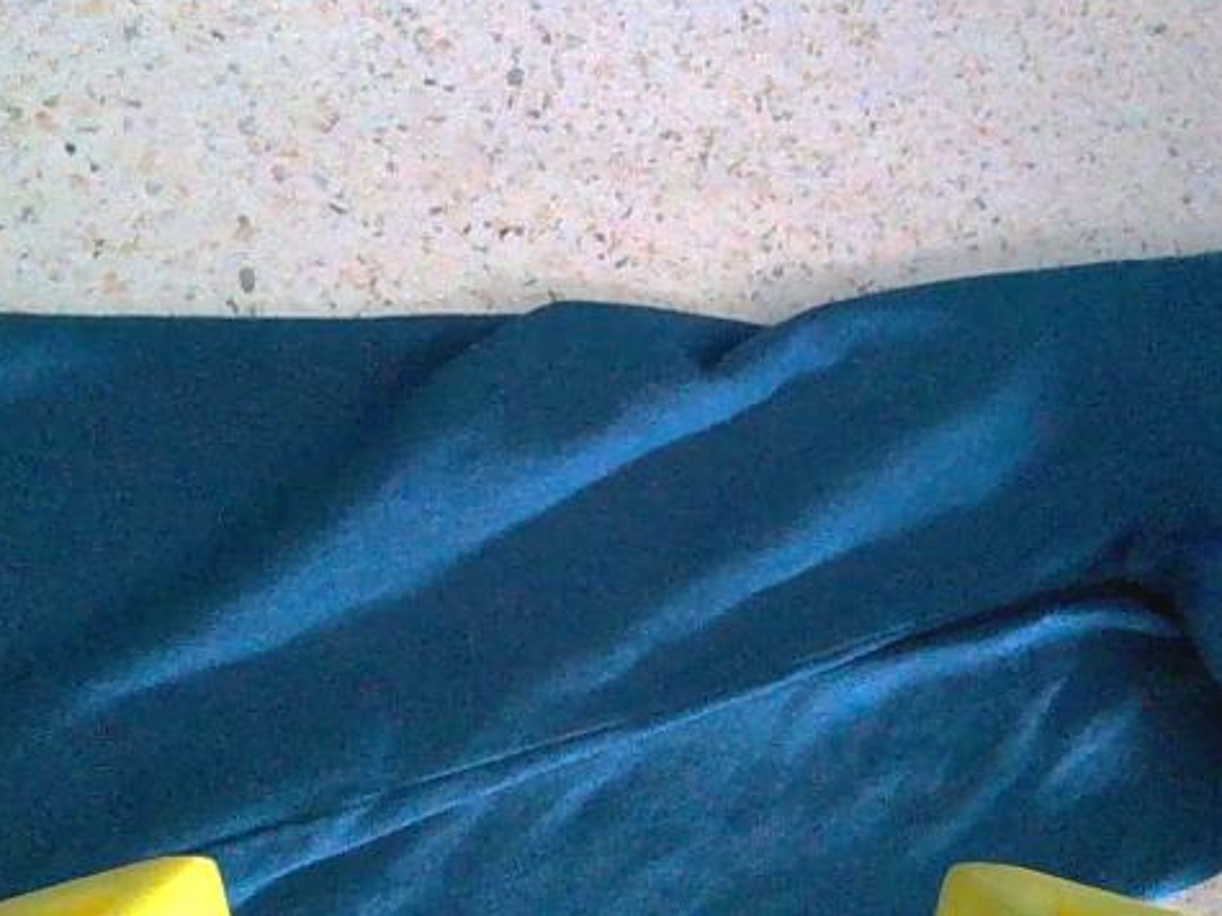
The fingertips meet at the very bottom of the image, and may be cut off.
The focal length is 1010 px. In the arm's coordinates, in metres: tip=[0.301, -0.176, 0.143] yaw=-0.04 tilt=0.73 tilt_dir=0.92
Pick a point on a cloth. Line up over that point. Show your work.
Cloth: at (585, 662)
Going straight down, the gripper lands at: (305, 770)
Gap right in the picture ≈ 0.063 m
Gap up in the picture ≈ 0.023 m
Picture right, in the arm's axes = (cos(yaw), sin(yaw)) = (cos(-0.04), sin(-0.04)) = (0.999, -0.040)
Picture up, in the arm's axes = (-sin(yaw), cos(yaw)) = (0.040, 0.999)
Move = gap right × picture right + gap up × picture up = 0.063 × (0.999, -0.040) + 0.023 × (0.040, 0.999) = (0.064, 0.020) m
Target = tip + move = (0.301, -0.176) + (0.064, 0.020) = (0.365, -0.156) m
Length of the move = √(0.064² + 0.020²) = 0.067 m
Already lined up (within 0.02 m)? 0.067 ≥ 0.02, so no
